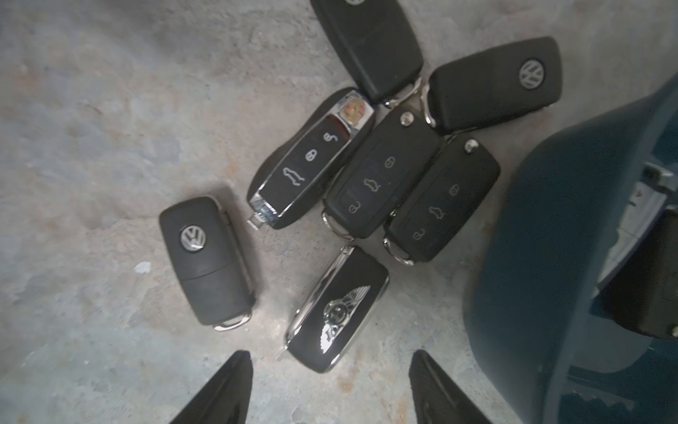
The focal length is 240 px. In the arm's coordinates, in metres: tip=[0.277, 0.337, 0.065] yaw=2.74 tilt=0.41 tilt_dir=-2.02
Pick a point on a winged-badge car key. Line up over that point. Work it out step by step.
Winged-badge car key: pixel (338, 312)
Where the gripper would land: (330, 318)
Gap right in the image ≈ 0.004 m
Gap up in the image ≈ 0.003 m
Image right, in the arm's axes = (cos(yaw), sin(yaw)) = (cos(2.74), sin(2.74)) = (-0.920, 0.391)
Image up, in the arm's axes = (-sin(yaw), cos(yaw)) = (-0.391, -0.920)
Move = gap right × image right + gap up × image up = 0.004 × (-0.920, 0.391) + 0.003 × (-0.391, -0.920) = (-0.005, -0.001) m
Goal = tip + move = (0.277, 0.337) + (-0.005, -0.001) = (0.272, 0.336) m
Distance to move = √((-0.005)² + (-0.001)²) = 0.005 m
Lined up before moving (within 0.02 m)? 0.005 < 0.02, so yes
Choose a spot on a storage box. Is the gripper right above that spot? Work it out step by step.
Storage box: pixel (551, 257)
Where the gripper would land: (330, 318)
Gap right in the image ≈ 0.083 m
Gap up in the image ≈ 0.038 m
Image right, in the arm's axes = (cos(yaw), sin(yaw)) = (cos(2.74), sin(2.74)) = (-0.920, 0.391)
Image up, in the arm's axes = (-sin(yaw), cos(yaw)) = (-0.391, -0.920)
Move = gap right × image right + gap up × image up = 0.083 × (-0.920, 0.391) + 0.038 × (-0.391, -0.920) = (-0.091, -0.003) m
Goal = tip + move = (0.277, 0.337) + (-0.091, -0.003) = (0.186, 0.334) m
Distance to move = √((-0.091)² + (-0.003)²) = 0.091 m
Lined up (within 0.02 m)? 0.091 ≥ 0.02, so no
